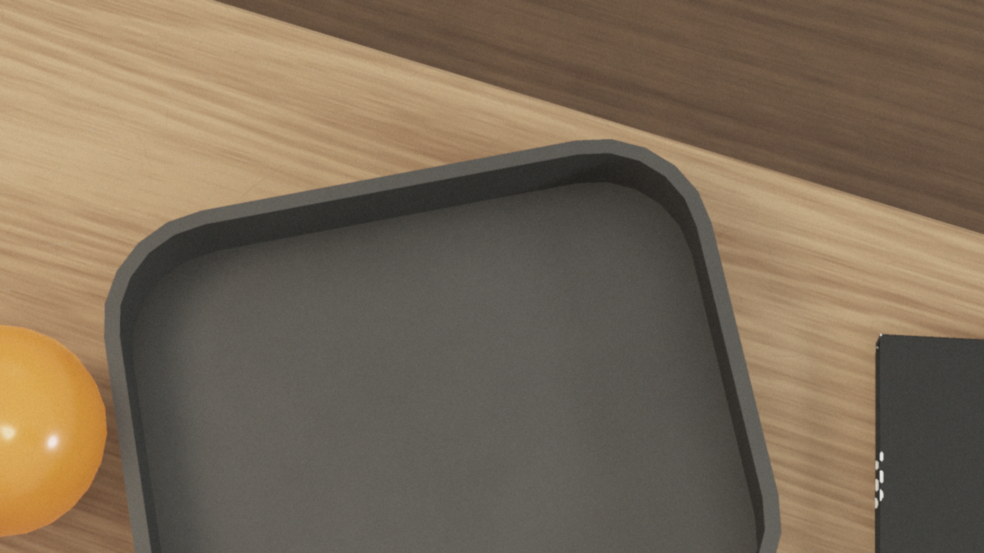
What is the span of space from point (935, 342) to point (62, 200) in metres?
0.343

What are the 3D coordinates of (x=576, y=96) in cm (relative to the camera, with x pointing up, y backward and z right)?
(15.1, -187.0, 7.1)

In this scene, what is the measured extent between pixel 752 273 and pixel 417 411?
0.141 meters

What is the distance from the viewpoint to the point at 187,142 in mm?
886

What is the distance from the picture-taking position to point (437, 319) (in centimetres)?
85.6

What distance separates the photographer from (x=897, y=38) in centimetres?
188.3

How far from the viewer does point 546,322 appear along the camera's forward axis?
855 millimetres

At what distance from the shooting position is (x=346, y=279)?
2.828 ft

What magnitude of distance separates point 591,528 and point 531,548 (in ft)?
0.077

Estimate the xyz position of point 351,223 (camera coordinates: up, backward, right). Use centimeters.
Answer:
(2.1, -86.8, -5.5)

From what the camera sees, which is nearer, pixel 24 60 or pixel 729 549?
pixel 729 549

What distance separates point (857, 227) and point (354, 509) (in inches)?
8.82

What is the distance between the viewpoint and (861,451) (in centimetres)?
83.8

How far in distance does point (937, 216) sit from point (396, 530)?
1087 millimetres

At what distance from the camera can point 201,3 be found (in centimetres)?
90.6

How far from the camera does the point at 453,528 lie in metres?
0.828

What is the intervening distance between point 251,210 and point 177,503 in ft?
0.373

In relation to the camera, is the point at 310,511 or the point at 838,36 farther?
the point at 838,36

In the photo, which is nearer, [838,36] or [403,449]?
[403,449]

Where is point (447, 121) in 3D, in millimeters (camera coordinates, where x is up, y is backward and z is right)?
(62, -887, -18)

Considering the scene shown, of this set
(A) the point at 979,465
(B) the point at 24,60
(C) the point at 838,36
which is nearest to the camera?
(A) the point at 979,465

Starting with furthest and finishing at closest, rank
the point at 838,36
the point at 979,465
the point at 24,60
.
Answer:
the point at 838,36
the point at 24,60
the point at 979,465

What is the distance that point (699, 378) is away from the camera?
846 millimetres
